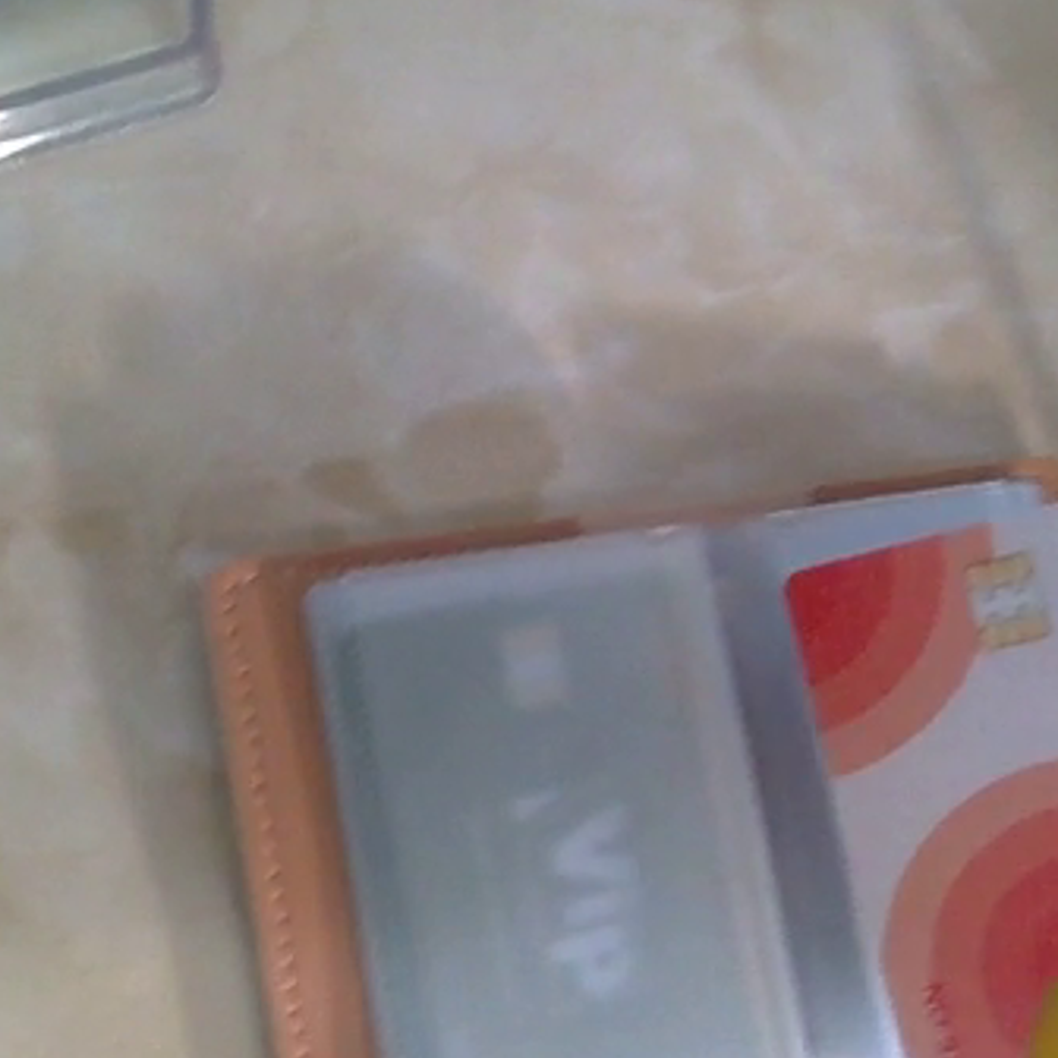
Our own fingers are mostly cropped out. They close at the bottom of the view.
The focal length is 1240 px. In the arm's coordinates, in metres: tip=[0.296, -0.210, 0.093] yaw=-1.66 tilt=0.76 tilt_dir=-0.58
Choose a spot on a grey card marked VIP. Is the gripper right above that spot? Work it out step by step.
Grey card marked VIP: pixel (562, 905)
Going straight down, the gripper lands at: (259, 950)
Offset right in the picture ≈ 0.039 m
Offset up in the picture ≈ 0.005 m
Picture right, in the arm's axes = (cos(yaw), sin(yaw)) = (cos(-1.66), sin(-1.66)) = (-0.089, -0.996)
Picture up, in the arm's axes = (-sin(yaw), cos(yaw)) = (0.996, -0.089)
Move = offset right × picture right + offset up × picture up = 0.039 × (-0.089, -0.996) + 0.005 × (0.996, -0.089) = (0.002, -0.039) m
New position = tip + move = (0.296, -0.210) + (0.002, -0.039) = (0.298, -0.249) m
Length of the move = √(0.002² + (-0.039)²) = 0.039 m
Lined up (within 0.02 m)? 0.039 ≥ 0.02, so no
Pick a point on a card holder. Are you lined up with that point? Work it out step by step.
Card holder: pixel (262, 889)
Going straight down, the gripper lands at: (259, 950)
Offset right in the picture ≈ 0.000 m
Offset up in the picture ≈ 0.008 m
Picture right, in the arm's axes = (cos(yaw), sin(yaw)) = (cos(-1.66), sin(-1.66)) = (-0.089, -0.996)
Picture up, in the arm's axes = (-sin(yaw), cos(yaw)) = (0.996, -0.089)
Move = offset right × picture right + offset up × picture up = 0.000 × (-0.089, -0.996) + 0.008 × (0.996, -0.089) = (0.008, -0.001) m
New position = tip + move = (0.296, -0.210) + (0.008, -0.001) = (0.304, -0.211) m
Length of the move = √(0.008² + (-0.001)²) = 0.008 m
Lined up (within 0.02 m)? 0.008 < 0.02, so yes
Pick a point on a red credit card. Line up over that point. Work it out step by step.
Red credit card: pixel (1050, 795)
Going straight down, the gripper lands at: (259, 950)
Offset right in the picture ≈ 0.087 m
Offset up in the picture ≈ 0.020 m
Picture right, in the arm's axes = (cos(yaw), sin(yaw)) = (cos(-1.66), sin(-1.66)) = (-0.089, -0.996)
Picture up, in the arm's axes = (-sin(yaw), cos(yaw)) = (0.996, -0.089)
Move = offset right × picture right + offset up × picture up = 0.087 × (-0.089, -0.996) + 0.020 × (0.996, -0.089) = (0.012, -0.088) m
New position = tip + move = (0.296, -0.210) + (0.012, -0.088) = (0.308, -0.298) m
Length of the move = √(0.012² + (-0.088)²) = 0.089 m
Already lined up (within 0.02 m)? 0.089 ≥ 0.02, so no
